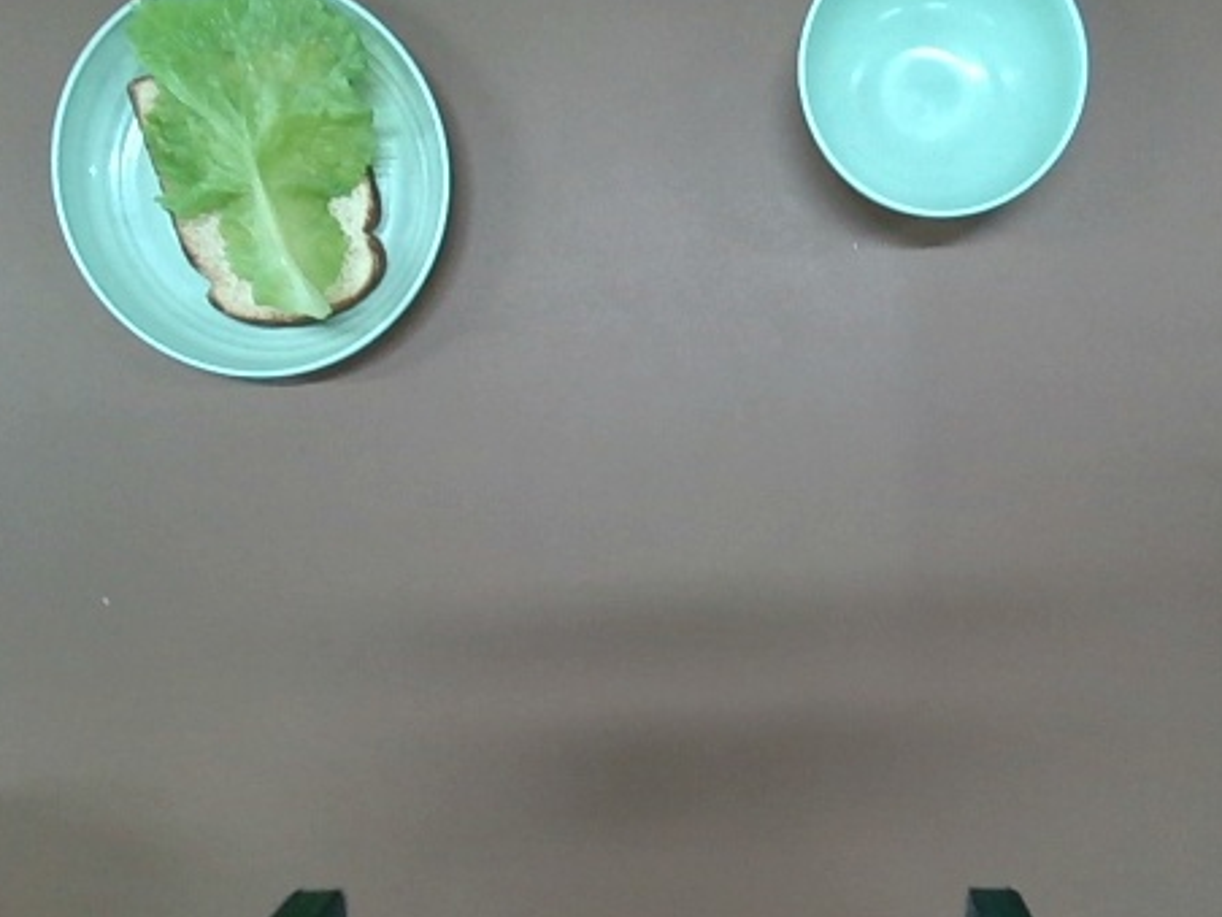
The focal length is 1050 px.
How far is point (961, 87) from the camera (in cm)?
53.1
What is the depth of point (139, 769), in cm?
57.9
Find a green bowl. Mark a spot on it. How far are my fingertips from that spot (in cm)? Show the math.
Where the fingertips would meet: pixel (659, 913), depth ≈ 16.4 cm
Green bowl: pixel (942, 39), depth ≈ 52.7 cm
Ahead = object depth - fingertip depth = 52.7 - 16.4 = 36.3 cm
Right of the fingertips ≈ 12.0 cm
Down from the fingertips ≈ -30.4 cm
Distance = √(ahead² + right² + down²) = √(36.3² + 12.0² + (-30.4)²) = 48.8 cm
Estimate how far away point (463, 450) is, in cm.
55.9
